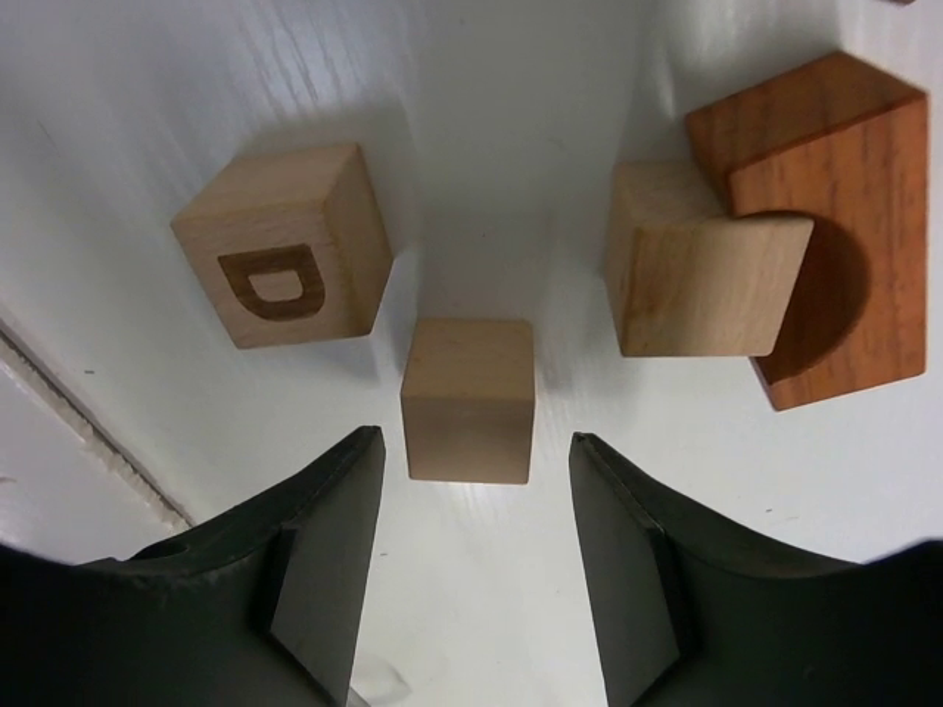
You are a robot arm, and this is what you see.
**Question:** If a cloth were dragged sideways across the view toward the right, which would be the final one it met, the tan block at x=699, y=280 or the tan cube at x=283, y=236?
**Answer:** the tan block

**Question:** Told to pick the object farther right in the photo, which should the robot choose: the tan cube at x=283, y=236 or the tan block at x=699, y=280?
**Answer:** the tan block

